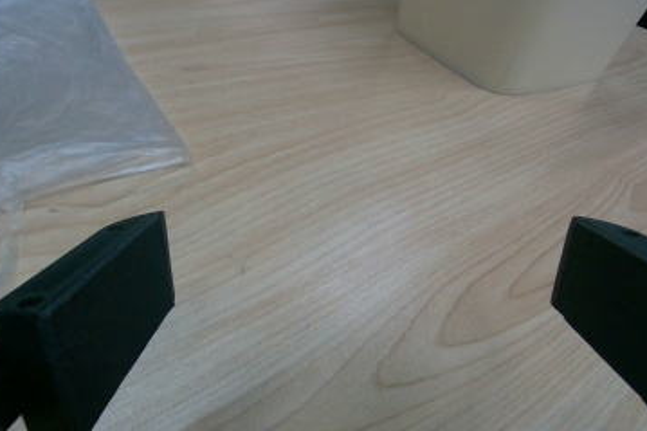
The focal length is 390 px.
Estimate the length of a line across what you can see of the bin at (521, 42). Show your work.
True size ≈ 15.6 cm
Opposite edges: (417, 45), (620, 45)
Size in the image = 620 - 417 = 203 px
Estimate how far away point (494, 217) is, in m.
0.187
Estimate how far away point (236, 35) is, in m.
0.306
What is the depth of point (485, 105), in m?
0.269
